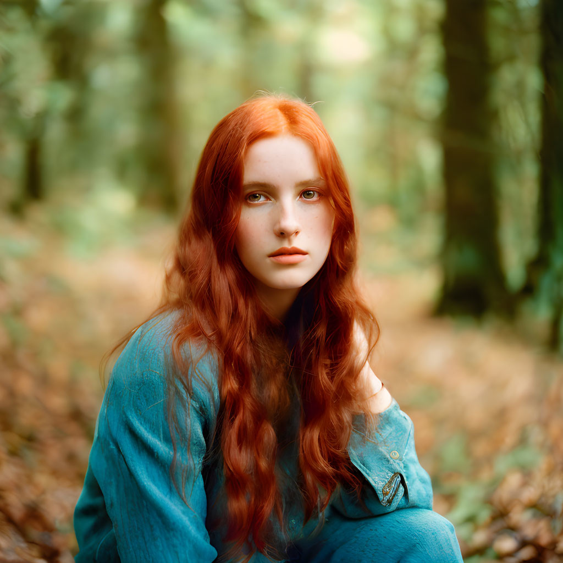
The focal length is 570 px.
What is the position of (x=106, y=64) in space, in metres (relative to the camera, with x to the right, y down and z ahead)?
(-1.18, -1.46, 3.80)

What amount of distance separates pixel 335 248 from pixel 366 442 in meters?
0.53

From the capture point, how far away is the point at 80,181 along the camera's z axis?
379cm

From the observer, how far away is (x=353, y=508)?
153cm

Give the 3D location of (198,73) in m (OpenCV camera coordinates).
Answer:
(-0.58, -1.45, 3.94)

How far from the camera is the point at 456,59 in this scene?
3.93m

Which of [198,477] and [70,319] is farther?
[70,319]

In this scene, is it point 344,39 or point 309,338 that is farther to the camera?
point 344,39

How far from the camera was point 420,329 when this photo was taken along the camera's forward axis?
3.88 m

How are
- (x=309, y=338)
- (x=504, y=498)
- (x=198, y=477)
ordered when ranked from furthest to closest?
(x=504, y=498)
(x=309, y=338)
(x=198, y=477)

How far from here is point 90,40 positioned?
372 cm

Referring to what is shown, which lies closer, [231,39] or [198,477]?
[198,477]

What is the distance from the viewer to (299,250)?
55.5 inches

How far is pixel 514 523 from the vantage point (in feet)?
8.84

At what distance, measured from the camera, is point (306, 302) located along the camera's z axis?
5.37ft

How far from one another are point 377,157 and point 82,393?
2.57 metres

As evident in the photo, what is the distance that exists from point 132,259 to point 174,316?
248 centimetres

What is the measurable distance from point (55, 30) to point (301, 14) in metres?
1.63

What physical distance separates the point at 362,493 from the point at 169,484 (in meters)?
0.55

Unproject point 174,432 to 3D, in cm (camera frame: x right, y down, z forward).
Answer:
(-24, 34, 126)

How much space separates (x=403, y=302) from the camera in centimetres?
399

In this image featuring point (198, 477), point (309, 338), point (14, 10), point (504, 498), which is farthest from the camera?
point (14, 10)

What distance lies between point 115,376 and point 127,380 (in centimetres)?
5
